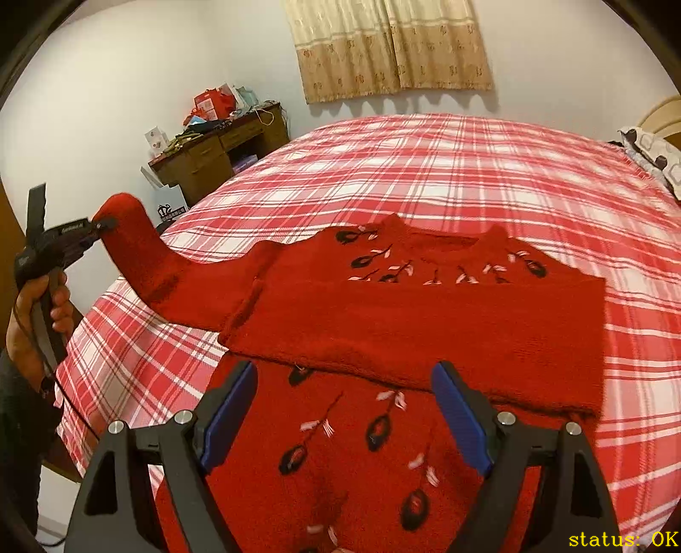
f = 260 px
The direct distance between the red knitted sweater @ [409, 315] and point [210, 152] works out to 74.3 inches.
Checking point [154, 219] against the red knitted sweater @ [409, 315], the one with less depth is the red knitted sweater @ [409, 315].
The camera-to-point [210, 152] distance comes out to 58.0 inches.
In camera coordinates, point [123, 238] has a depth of 10.9 inches.
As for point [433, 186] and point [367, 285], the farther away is point [433, 186].
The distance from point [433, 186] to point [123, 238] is 20.3 inches.
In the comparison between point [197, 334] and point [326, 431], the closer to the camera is point [326, 431].
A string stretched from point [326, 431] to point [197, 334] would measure 8.5 inches.
